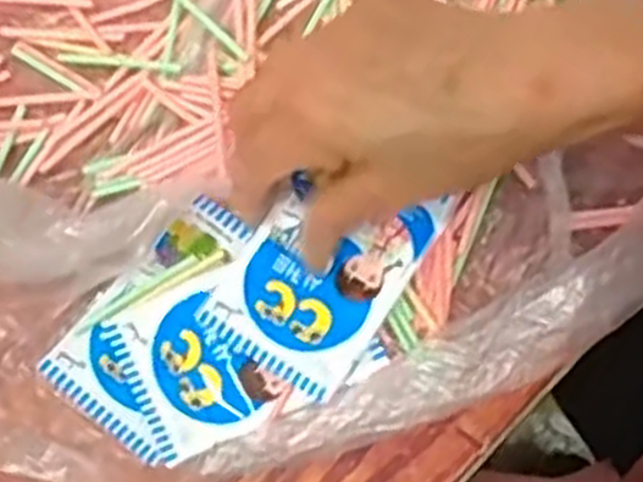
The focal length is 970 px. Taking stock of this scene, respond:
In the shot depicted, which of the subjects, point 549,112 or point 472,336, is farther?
point 472,336

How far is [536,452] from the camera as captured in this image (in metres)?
0.999

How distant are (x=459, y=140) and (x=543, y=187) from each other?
0.344ft

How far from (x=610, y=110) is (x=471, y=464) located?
16.3 cm

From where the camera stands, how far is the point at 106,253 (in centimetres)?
37.6

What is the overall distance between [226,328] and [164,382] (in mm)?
35

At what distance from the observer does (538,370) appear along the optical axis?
0.383 meters

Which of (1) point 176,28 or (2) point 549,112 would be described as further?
(1) point 176,28

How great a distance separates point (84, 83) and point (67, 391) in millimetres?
139

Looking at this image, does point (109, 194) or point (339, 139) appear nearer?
point (339, 139)

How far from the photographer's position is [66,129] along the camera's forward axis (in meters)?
0.437

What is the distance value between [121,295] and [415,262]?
127 mm

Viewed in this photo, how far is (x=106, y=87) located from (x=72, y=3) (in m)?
0.045

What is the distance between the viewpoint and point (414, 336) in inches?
16.08

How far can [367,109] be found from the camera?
33.2 cm

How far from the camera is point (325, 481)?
0.401m

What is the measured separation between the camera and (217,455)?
1.286ft

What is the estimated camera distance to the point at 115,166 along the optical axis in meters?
0.430

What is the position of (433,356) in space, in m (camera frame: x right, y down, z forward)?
(0.045, 0.047, 0.388)

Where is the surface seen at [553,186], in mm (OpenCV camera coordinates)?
(101, -24, 421)

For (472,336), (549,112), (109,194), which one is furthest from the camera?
(109,194)

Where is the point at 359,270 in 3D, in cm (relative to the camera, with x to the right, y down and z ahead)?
(1.6, 1.3, 41.1)

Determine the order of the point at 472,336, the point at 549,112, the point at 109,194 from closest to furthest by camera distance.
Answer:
the point at 549,112
the point at 472,336
the point at 109,194
